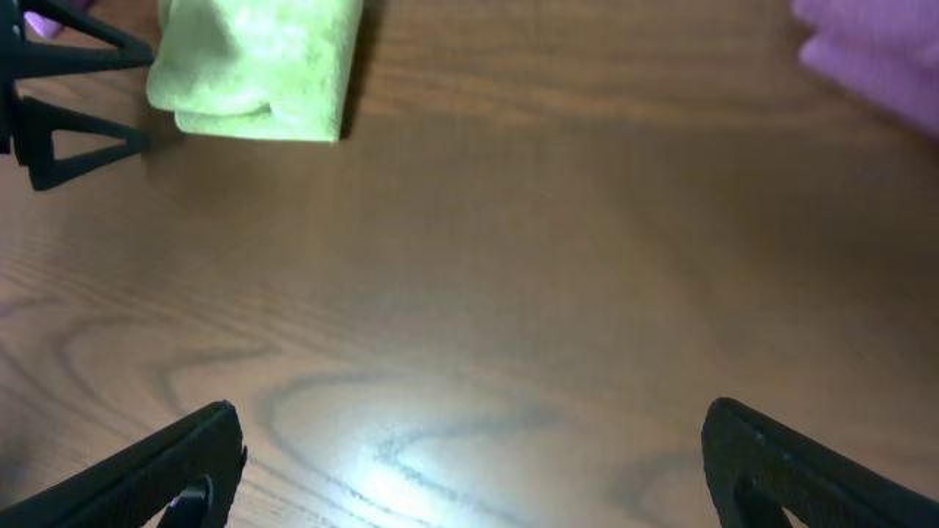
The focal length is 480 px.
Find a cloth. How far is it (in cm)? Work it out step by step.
Location: (250, 72)
Edges: (150, 70), (348, 70)
Apparent size = 348 - 150 = 198 px
Real size ≈ 14.8 cm
Depth = focal length * real size / apparent size = 480 * 14.8 / 198 = 35.9 cm
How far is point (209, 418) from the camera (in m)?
0.085
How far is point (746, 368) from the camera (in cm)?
25.2
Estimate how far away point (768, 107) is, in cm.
27.5
